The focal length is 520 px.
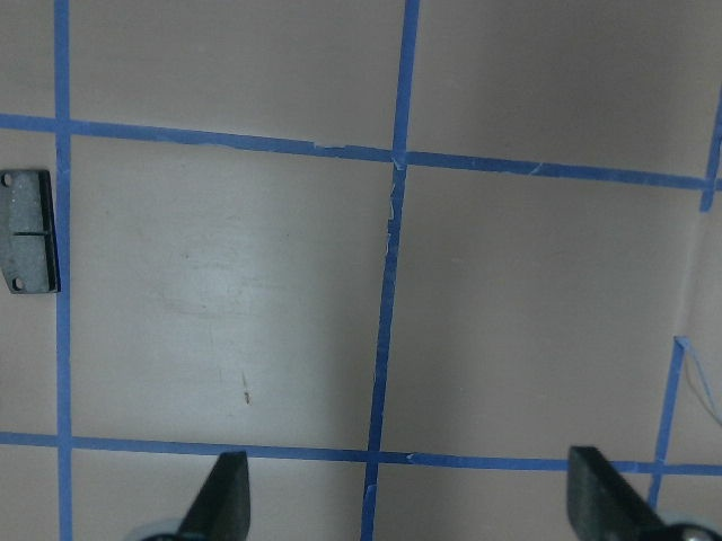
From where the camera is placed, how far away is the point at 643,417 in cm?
43.3

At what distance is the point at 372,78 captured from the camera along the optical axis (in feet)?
1.24

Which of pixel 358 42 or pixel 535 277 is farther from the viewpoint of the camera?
pixel 535 277

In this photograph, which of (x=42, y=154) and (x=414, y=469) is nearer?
(x=42, y=154)

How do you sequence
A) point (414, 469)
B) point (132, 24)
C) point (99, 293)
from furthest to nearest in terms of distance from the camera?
point (414, 469)
point (99, 293)
point (132, 24)

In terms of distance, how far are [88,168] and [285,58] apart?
0.16 meters

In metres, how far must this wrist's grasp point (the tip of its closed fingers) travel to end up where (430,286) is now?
0.25

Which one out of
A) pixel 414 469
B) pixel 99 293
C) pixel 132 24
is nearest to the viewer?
pixel 132 24

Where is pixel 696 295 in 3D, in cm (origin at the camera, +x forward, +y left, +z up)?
(41.8, -26.6, -1.9)

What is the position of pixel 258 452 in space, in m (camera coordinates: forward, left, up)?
(0.418, 0.084, -0.144)

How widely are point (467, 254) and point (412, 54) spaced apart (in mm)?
152

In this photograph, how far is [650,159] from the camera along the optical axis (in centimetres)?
39.8

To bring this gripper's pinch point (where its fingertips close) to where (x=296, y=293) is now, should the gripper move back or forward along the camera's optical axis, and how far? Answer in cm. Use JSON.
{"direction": "forward", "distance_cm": 23.9}

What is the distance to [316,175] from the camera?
1.265 ft

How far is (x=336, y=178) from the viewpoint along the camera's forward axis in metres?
0.39

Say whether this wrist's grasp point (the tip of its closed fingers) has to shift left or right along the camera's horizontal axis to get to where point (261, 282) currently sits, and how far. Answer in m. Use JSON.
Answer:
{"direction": "left", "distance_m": 0.090}

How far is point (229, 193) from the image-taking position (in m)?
0.38

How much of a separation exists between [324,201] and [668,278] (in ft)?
0.91

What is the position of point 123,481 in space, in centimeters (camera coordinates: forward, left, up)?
(41.6, 19.1, -16.7)

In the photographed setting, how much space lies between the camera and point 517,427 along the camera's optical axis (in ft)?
1.40

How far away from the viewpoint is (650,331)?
16.56 inches

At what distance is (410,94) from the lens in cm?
38.0

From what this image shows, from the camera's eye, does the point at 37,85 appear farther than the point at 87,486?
No

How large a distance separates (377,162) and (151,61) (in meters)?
0.17

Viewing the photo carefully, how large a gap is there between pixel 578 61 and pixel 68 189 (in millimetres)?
382

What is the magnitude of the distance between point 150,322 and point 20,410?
12.3cm

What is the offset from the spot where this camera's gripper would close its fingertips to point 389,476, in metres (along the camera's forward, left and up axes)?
(0.268, -0.009, -0.109)
